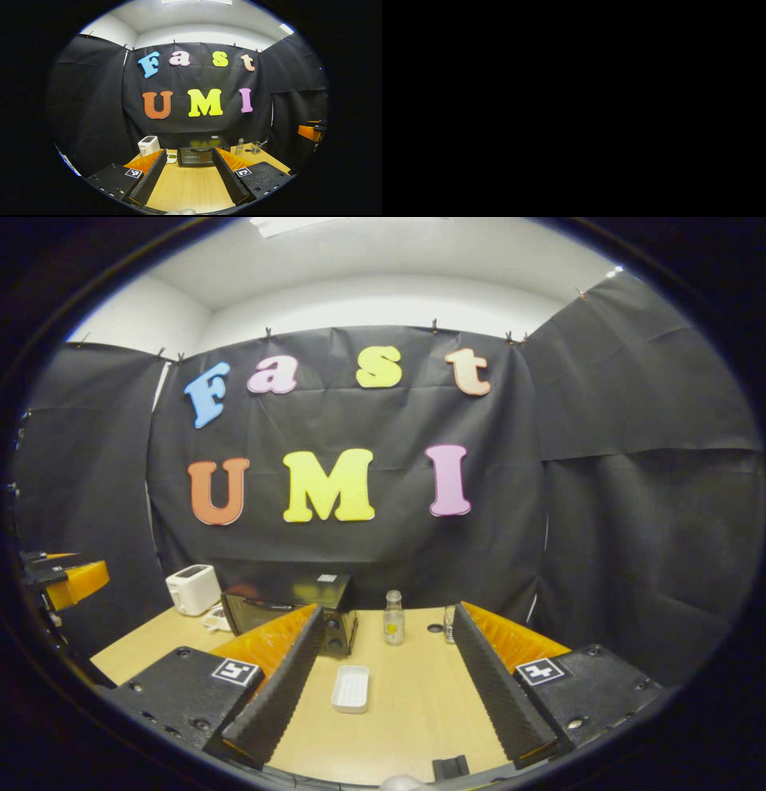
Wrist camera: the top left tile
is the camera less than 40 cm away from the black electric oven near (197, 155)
nope

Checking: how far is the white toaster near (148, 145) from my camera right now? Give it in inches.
roughly 23.8 in

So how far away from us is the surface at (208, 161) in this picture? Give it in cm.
roughly 52.4 cm

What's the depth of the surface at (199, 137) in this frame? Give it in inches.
roughly 27.1 in

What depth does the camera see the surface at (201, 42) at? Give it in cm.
roughly 89.1 cm

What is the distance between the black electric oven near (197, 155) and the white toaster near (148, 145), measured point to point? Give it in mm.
roughly 355 mm

